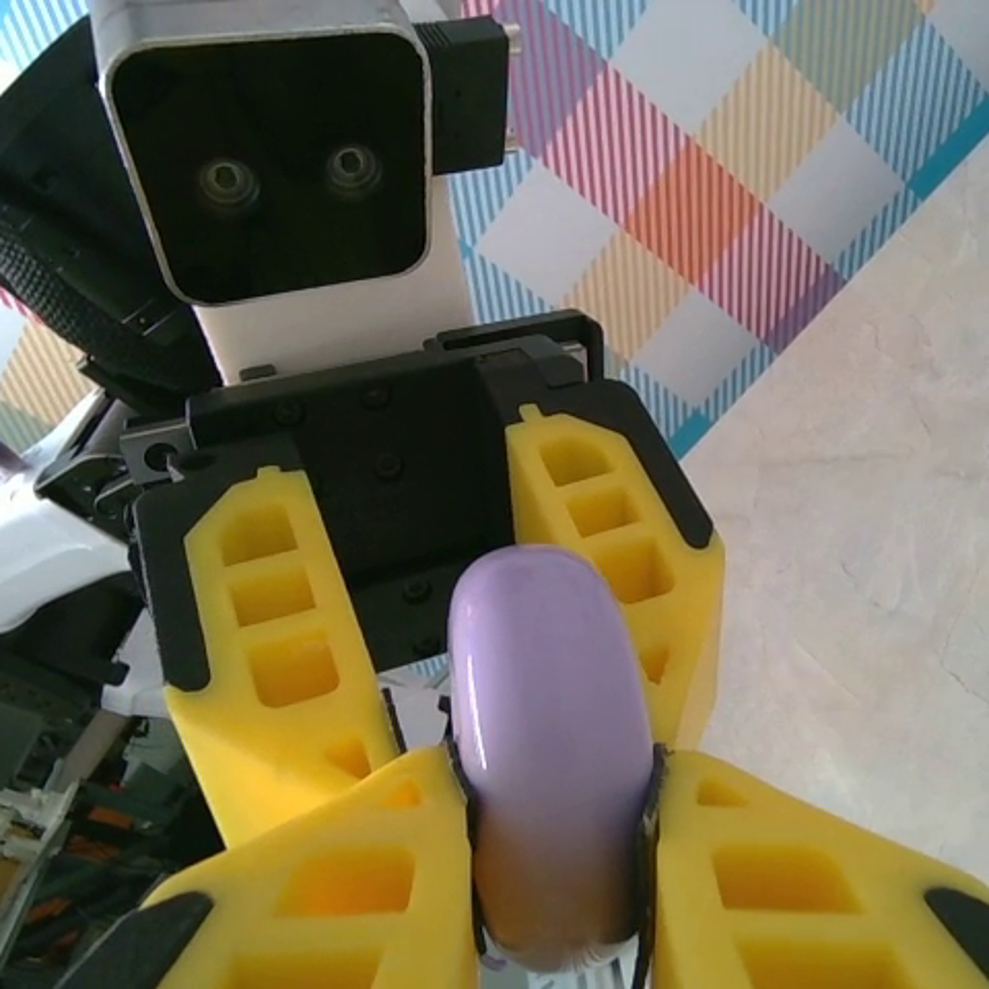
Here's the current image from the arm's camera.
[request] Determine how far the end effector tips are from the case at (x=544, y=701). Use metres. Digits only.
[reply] 0.021
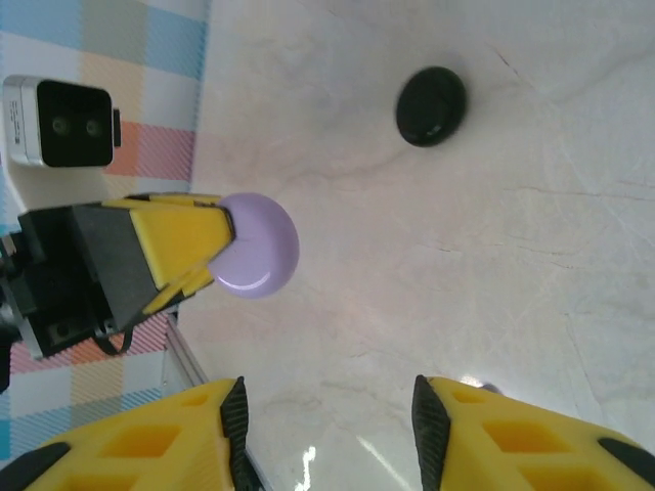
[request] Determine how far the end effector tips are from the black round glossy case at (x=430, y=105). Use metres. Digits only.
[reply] 0.206
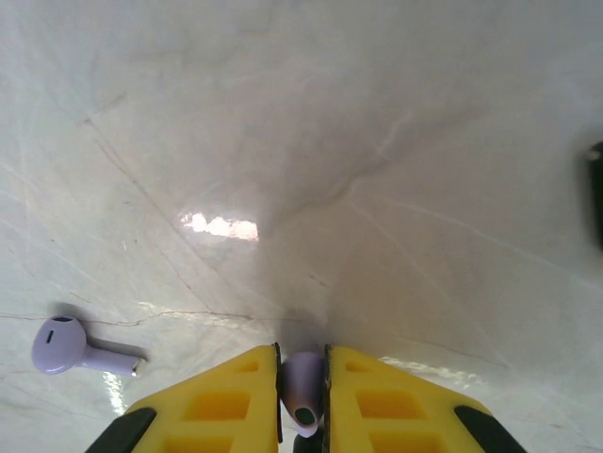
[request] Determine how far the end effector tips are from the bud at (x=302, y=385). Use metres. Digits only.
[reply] 0.010
